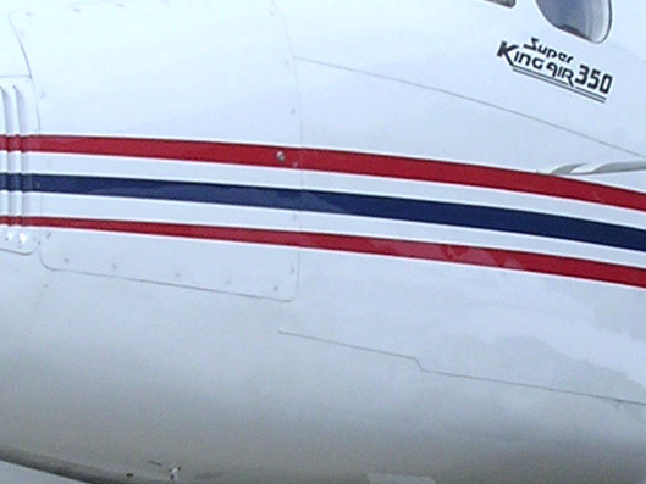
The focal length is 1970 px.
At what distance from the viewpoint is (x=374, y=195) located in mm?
5894

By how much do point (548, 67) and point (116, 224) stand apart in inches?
77.5

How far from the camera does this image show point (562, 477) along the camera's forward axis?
6.82 m

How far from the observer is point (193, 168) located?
5427 mm

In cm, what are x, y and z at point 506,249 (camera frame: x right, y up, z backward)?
(59, -2, -631)

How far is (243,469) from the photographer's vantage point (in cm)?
603

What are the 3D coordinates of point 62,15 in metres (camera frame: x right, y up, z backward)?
(-0.69, 0.61, -5.34)

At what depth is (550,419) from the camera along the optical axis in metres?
6.53

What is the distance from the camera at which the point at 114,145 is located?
5.26 meters

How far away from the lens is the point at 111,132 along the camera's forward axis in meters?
5.26

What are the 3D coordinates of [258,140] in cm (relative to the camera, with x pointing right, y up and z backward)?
(-18, 29, -558)

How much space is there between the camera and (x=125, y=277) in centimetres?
530

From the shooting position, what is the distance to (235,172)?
5521mm
